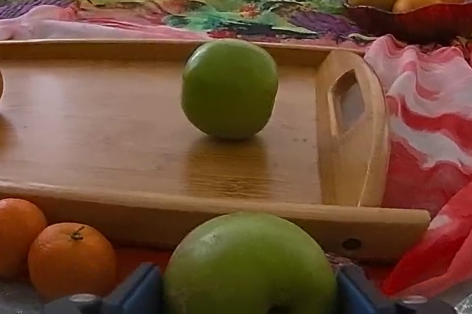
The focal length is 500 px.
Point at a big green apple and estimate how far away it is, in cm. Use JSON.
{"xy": [248, 297], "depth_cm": 11.6}
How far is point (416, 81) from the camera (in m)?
0.38
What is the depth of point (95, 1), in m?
0.61
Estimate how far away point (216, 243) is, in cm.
12.5
